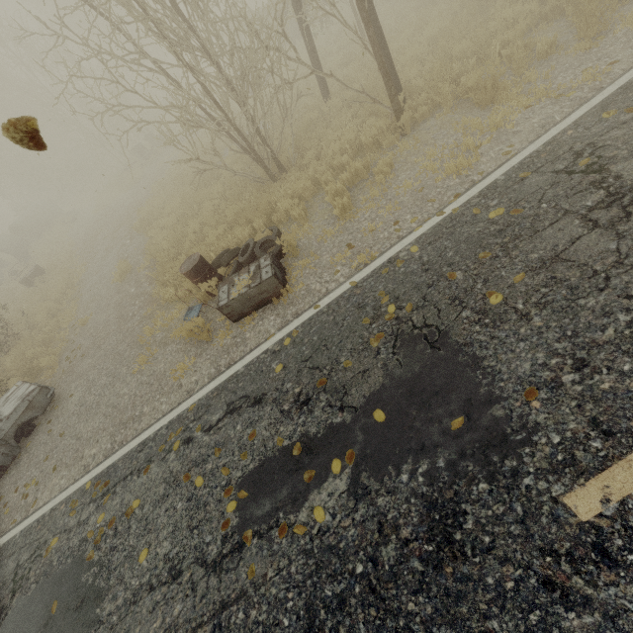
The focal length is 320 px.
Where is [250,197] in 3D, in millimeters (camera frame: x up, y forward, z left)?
(3468, 9211, 1914)

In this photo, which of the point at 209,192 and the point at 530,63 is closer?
the point at 530,63

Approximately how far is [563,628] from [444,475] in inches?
42.9

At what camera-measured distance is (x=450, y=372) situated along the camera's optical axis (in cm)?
336

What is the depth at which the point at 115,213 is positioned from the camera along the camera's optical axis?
63.2 ft

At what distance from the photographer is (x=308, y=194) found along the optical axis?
7.74 meters

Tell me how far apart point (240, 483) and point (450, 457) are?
2463 millimetres

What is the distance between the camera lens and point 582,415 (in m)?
2.62

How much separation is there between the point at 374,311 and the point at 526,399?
208 centimetres

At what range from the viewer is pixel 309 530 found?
3145mm

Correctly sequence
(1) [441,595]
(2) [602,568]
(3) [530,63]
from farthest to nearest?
1. (3) [530,63]
2. (1) [441,595]
3. (2) [602,568]

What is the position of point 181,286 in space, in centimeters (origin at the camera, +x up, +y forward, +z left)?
(82, 860, 367)

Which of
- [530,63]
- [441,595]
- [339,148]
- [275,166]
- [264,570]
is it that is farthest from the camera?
[275,166]

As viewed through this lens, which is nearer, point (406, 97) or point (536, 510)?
point (536, 510)

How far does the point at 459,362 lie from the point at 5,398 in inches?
424

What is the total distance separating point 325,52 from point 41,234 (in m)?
26.8

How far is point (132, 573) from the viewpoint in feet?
12.7

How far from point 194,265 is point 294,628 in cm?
594

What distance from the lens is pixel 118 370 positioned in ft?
24.6

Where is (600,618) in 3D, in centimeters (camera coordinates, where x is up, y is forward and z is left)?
(-191, 200, -180)

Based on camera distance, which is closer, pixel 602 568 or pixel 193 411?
pixel 602 568

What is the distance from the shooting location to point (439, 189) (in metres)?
5.55

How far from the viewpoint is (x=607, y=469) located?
7.75 ft
